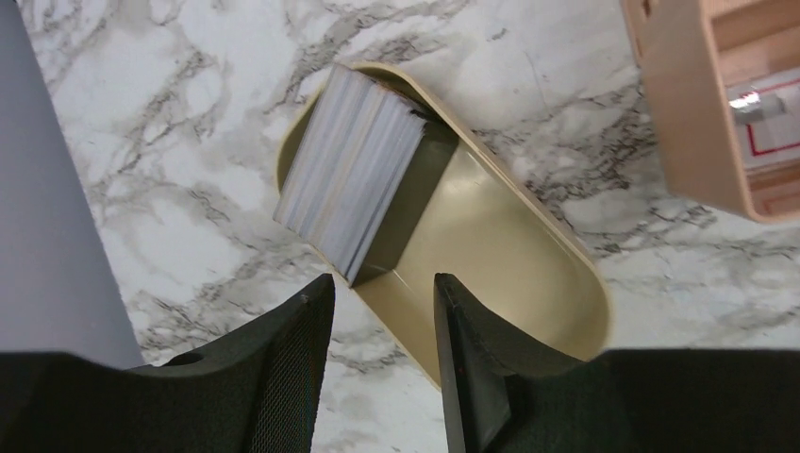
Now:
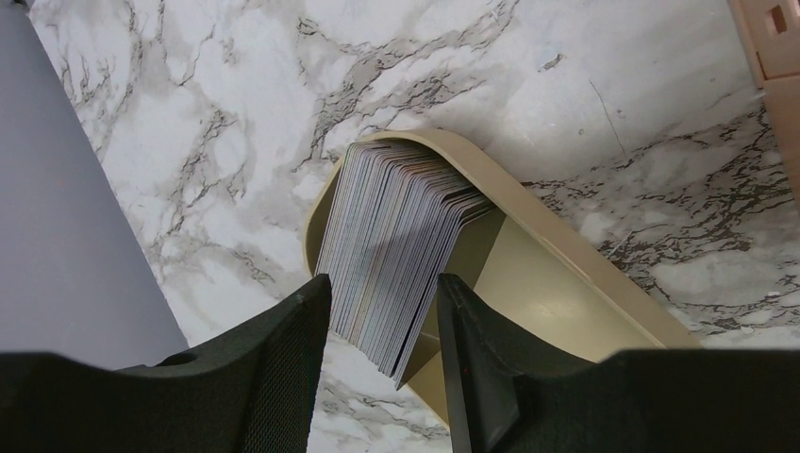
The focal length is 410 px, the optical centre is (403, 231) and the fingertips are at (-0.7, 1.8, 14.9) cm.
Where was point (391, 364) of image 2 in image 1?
[346, 265]
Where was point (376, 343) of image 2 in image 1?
[335, 244]
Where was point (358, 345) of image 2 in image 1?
[317, 245]
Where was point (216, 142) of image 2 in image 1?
[190, 81]
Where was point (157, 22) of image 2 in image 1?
out of view
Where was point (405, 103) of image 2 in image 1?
[377, 58]
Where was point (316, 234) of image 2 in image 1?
[285, 161]
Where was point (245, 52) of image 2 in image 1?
[235, 1]
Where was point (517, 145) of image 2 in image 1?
[466, 99]
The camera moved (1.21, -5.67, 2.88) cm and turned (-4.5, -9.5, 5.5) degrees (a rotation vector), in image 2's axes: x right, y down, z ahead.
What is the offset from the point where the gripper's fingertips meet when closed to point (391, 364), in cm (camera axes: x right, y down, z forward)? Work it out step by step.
In image 1: (346, 265)
Lens distortion: small
Corrected for the turn = (346, 265) rotated by (4.5, 9.5, -5.5) degrees = (416, 235)
Shift in y = 235 - 364 = -129 px
Pixels from centre = 235 - 231 = 4 px
Depth = (focal length · move down - pixels from centre · move ahead) / shift = (410 · (-5.67) - 4 · 2.88) / (-129) = (-2324.7 - 11.52) / (-129) = -2336.22 / (-129) = 18.1 cm
Right of the camera = (x - centre x) · depth / focal length = (391 - 403) · 18.1 / 410 = -0.5 cm
Down from the camera = (y - centre y) · depth / focal length = (364 - 231) · 18.1 / 410 = 5.9 cm
Offset = (right, down, depth) - fingertips = (-0.5, 5.9, 18.1) - (-0.7, 1.8, 14.9) = (0.2, 4.1, 3.2) cm
Would closing now pinch that exact spot? no
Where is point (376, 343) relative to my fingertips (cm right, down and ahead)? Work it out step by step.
In image 1: (335, 244)
Lens distortion: small
Corrected for the turn = (335, 244) rotated by (4.5, 9.5, -5.5) degrees = (404, 215)
Shift in y = 215 - 343 = -128 px
Pixels from centre = 215 - 231 = -16 px
Depth = (focal length · move down - pixels from centre · move ahead) / shift = (410 · (-5.67) - (-16) · 2.88) / (-128) = (-2324.7 - (-46.08)) / (-128) = -2278.62 / (-128) = 17.8 cm
Right of the camera = (x - centre x) · depth / focal length = (376 - 403) · 17.8 / 410 = -1.2 cm
Down from the camera = (y - centre y) · depth / focal length = (343 - 231) · 17.8 / 410 = 4.9 cm
Offset = (right, down, depth) - fingertips = (-1.2, 4.9, 17.8) - (-0.7, 1.8, 14.9) = (-0.5, 3.1, 2.9) cm
Would closing now pinch that exact spot? no
